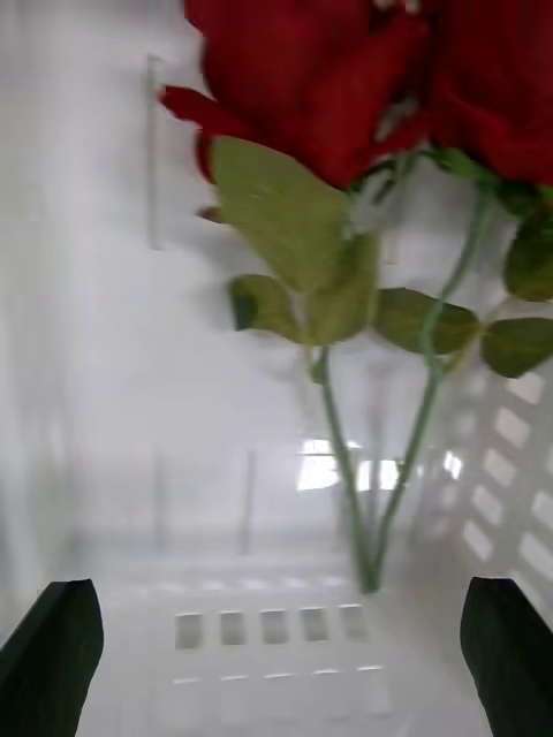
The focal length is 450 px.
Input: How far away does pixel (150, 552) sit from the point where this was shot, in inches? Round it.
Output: Approx. 10 in
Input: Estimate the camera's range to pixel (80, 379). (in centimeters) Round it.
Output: Approx. 22 cm
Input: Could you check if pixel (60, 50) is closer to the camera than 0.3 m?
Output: Yes
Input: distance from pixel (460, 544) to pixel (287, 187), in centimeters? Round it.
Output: Approx. 25 cm
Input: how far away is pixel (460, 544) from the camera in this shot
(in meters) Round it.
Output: Approx. 0.28 m
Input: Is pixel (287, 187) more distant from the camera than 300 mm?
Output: No
